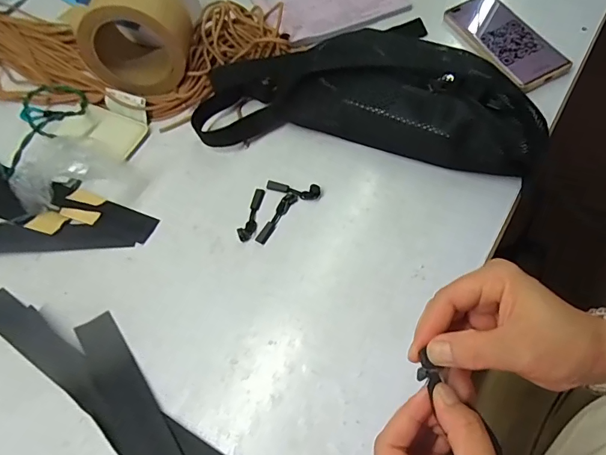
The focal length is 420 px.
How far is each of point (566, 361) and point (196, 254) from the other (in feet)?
1.092

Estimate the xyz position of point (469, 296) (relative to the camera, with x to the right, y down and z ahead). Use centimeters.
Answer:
(10.7, 4.4, 25.7)

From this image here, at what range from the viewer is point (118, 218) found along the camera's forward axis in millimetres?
465

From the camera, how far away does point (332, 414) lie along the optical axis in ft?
1.118

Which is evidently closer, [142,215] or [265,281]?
[265,281]

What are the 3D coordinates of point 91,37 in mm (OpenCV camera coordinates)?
(-216, -197, 481)

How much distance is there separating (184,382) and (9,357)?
0.540ft

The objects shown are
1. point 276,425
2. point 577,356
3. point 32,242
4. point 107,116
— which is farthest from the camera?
point 107,116

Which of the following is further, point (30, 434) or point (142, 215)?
point (142, 215)

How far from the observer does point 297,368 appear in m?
0.363

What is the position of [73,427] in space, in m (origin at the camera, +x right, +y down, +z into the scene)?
(-0.185, 0.164, 0.373)

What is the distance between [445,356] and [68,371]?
32.6 centimetres

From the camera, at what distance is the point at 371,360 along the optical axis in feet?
1.157

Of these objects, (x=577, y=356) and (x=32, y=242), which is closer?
(x=577, y=356)

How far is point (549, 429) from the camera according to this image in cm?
35.8

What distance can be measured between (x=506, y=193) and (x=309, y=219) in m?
0.201

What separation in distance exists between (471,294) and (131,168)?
388mm

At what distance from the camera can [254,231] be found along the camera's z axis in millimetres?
437

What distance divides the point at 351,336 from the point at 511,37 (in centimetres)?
41.4

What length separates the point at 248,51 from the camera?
1.794 feet

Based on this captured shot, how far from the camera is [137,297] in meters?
0.420

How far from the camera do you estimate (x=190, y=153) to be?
1.642 ft

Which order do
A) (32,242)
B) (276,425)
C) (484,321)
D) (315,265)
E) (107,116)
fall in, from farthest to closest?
(107,116), (32,242), (315,265), (276,425), (484,321)
